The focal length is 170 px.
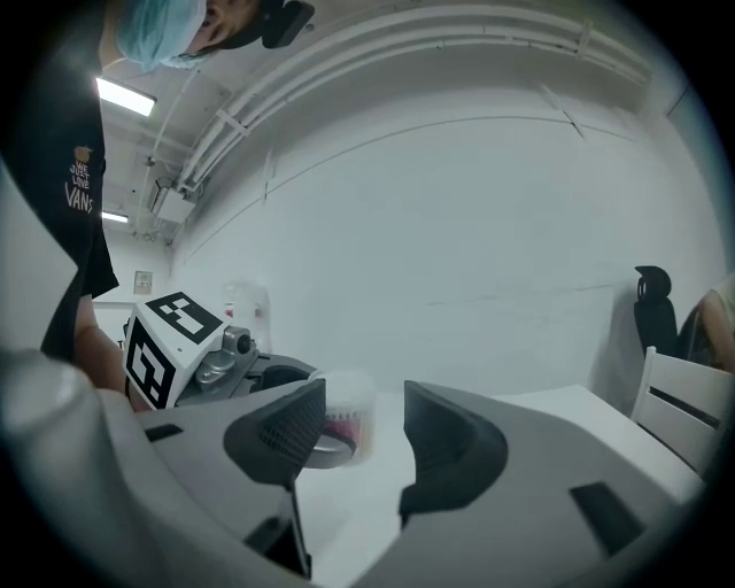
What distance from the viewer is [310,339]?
1005 millimetres

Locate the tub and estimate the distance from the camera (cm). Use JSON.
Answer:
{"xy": [343, 419], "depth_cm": 11.2}

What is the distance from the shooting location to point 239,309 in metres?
1.023

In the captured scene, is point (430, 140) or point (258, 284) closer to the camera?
point (430, 140)

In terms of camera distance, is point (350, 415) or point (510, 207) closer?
point (350, 415)

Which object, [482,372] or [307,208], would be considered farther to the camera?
[307,208]

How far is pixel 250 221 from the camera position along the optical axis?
1350 mm

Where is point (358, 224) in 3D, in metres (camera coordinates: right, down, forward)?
(-0.033, -0.387, 0.912)

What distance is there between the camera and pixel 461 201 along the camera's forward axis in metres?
0.708

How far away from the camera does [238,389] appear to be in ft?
0.361

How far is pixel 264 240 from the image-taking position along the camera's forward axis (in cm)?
123.7

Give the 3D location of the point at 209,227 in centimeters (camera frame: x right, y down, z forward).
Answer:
(-210.8, -90.8, 179.4)

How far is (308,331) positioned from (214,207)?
7.976 feet

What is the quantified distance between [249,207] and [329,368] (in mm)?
1617

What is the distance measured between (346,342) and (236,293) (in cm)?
82.7

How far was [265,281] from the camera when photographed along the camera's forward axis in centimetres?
120.2

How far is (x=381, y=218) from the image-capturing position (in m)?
0.861

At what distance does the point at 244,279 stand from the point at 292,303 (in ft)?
2.165
